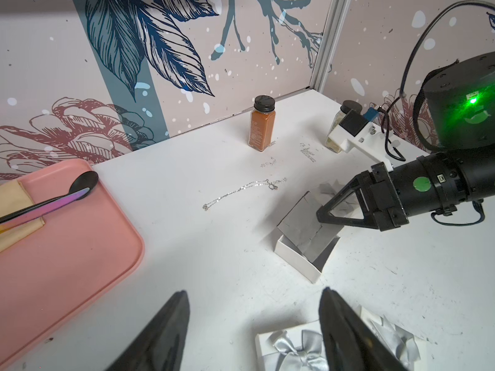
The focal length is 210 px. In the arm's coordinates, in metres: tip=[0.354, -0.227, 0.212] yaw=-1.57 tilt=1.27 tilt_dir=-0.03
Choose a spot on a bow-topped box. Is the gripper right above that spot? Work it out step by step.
Bow-topped box: pixel (290, 349)
Spot straight below the gripper: (237, 365)
Offset right in the image ≈ 0.052 m
Offset up in the image ≈ 0.008 m
Image right, in the arm's axes = (cos(yaw), sin(yaw)) = (cos(-1.57), sin(-1.57)) = (0.001, -1.000)
Image up, in the arm's axes = (-sin(yaw), cos(yaw)) = (1.000, 0.001)
Move = offset right × image right + offset up × image up = 0.052 × (0.001, -1.000) + 0.008 × (1.000, 0.001) = (0.008, -0.052) m
New position = tip + move = (0.354, -0.227) + (0.008, -0.052) = (0.362, -0.279) m
Distance to move = √(0.008² + (-0.052)²) = 0.053 m
Lined up (within 0.02 m)? 0.053 ≥ 0.02, so no
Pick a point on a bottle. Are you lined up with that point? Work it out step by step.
Bottle: pixel (264, 113)
Spot straight below the gripper: (237, 365)
Offset right in the image ≈ 0.031 m
Offset up in the image ≈ 0.360 m
Image right, in the arm's axes = (cos(yaw), sin(yaw)) = (cos(-1.57), sin(-1.57)) = (0.001, -1.000)
Image up, in the arm's axes = (-sin(yaw), cos(yaw)) = (1.000, 0.001)
Move = offset right × image right + offset up × image up = 0.031 × (0.001, -1.000) + 0.360 × (1.000, 0.001) = (0.360, -0.031) m
New position = tip + move = (0.354, -0.227) + (0.360, -0.031) = (0.714, -0.258) m
Distance to move = √(0.360² + (-0.031)²) = 0.361 m
Lined up (within 0.02 m)? 0.361 ≥ 0.02, so no
